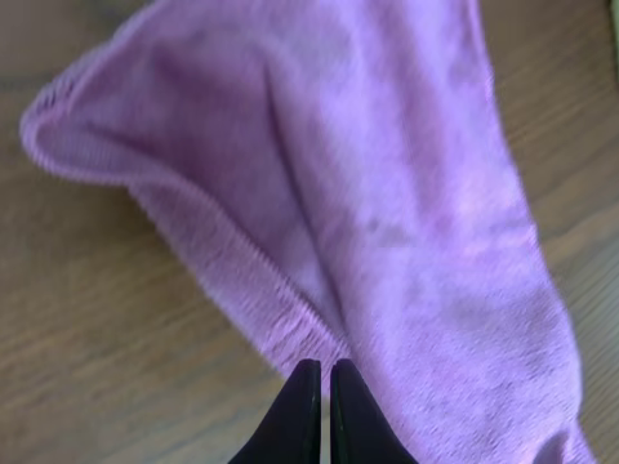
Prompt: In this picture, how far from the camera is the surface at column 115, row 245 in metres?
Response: 0.195 meters.

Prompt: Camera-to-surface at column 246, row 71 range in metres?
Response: 0.197 meters.

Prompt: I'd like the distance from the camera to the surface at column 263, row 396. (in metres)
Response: 0.195 meters.

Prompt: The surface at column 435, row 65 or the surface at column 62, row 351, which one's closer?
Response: The surface at column 62, row 351.

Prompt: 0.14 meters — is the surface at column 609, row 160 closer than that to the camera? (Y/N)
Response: N.

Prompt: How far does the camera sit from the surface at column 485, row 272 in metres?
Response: 0.218 meters.

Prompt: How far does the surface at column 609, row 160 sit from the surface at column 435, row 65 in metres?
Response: 0.134 meters.

